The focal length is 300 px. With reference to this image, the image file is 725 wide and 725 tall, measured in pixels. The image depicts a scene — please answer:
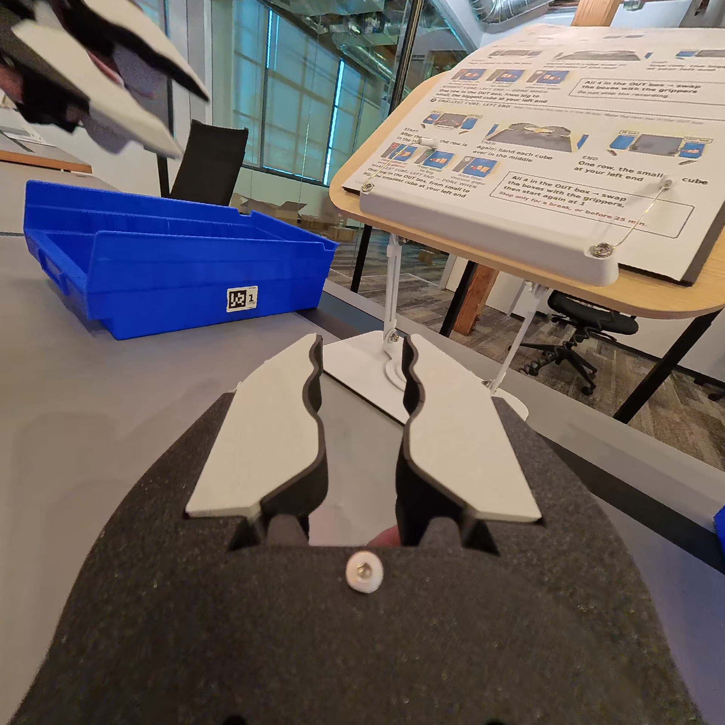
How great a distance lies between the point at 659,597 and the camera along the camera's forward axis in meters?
0.192

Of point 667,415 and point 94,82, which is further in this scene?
point 667,415

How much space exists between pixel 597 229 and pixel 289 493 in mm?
261

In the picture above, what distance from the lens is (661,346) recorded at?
3.319 m

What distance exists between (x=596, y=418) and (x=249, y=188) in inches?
226.20

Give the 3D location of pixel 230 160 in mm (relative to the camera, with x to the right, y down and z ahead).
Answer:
(-481, -736, 1109)

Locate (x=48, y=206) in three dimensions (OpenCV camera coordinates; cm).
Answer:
(-36.2, -18.0, 35.1)

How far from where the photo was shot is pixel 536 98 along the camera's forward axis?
0.289 metres

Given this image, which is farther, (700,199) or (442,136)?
(442,136)

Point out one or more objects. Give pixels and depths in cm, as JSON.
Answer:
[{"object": "grey table", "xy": [118, 392], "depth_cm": 23.6}, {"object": "blue bin", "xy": [168, 270], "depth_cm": 29.0}, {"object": "slanted instruction board", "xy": [549, 137], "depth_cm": 26.4}]

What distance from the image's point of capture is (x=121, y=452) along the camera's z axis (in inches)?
7.62

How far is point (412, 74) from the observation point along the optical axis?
12.752 feet

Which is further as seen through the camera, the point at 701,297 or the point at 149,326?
the point at 149,326

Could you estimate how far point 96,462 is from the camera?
0.184 metres

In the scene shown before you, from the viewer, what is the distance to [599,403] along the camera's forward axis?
216.0 centimetres

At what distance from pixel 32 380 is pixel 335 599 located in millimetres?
305

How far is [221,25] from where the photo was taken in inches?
150.11

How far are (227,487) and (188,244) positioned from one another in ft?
0.968
